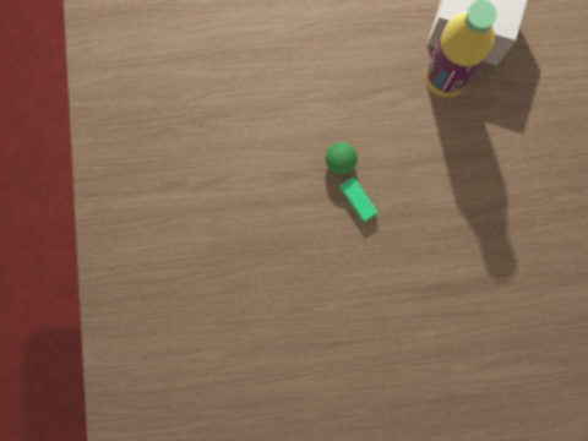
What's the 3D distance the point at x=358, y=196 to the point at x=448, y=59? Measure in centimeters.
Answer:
19.2
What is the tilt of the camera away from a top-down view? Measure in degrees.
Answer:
9
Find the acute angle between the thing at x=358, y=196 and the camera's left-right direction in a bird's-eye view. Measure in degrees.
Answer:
57
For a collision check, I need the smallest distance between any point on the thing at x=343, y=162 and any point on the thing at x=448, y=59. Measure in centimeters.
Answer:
13.1
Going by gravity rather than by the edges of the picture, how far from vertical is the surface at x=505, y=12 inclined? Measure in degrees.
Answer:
90
